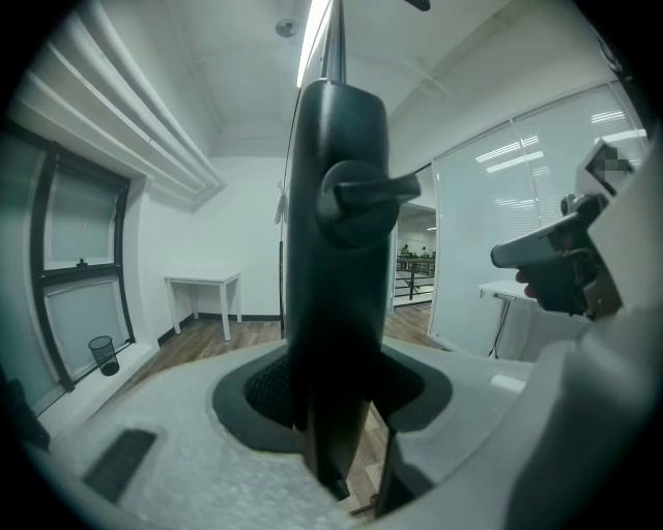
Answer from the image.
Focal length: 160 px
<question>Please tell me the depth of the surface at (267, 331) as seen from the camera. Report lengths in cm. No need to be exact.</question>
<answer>about 196 cm</answer>
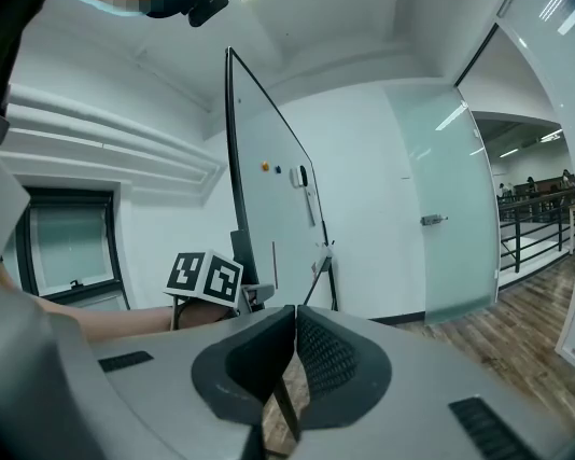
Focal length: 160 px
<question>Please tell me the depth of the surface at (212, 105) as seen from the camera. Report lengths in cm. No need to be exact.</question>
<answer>about 208 cm</answer>
